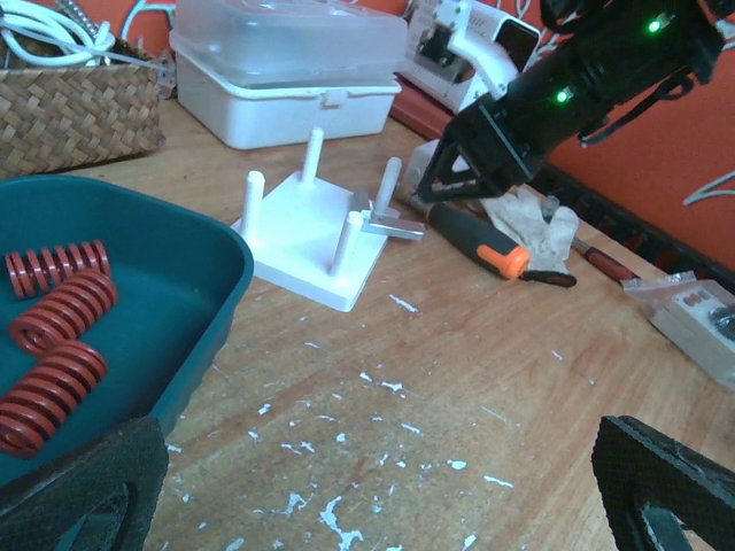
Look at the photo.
Give me the range from the camera to the glove at (534, 224). Use cm. Digits only.
53

How far is pixel (171, 154) beyond the teal tray at (195, 287) as seen from the camera in cm? Digits only.
15

Compute the depth of pixel (689, 431) in camera coordinates. Use cm. Digits only.
36

Camera distance of pixel (194, 185) in cm? Digits only.
43

pixel (113, 53) further than 66 centimetres from cam
No.

Find how much deeper pixel (510, 316) is than pixel (253, 522) in this image. Use cm. Digits only.
19

distance camera pixel (585, 452)
Use cm. Digits only.
31

